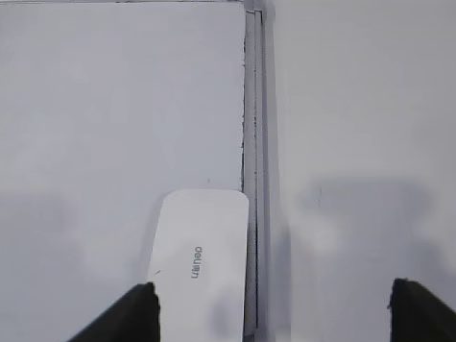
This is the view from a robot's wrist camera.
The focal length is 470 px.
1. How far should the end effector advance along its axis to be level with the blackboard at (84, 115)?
32.5 centimetres
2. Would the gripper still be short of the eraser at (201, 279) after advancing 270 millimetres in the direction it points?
no
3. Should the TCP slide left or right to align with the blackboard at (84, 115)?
left
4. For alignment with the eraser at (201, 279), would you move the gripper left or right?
left
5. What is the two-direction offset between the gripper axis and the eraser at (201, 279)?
4.1 centimetres left, 8.2 centimetres down
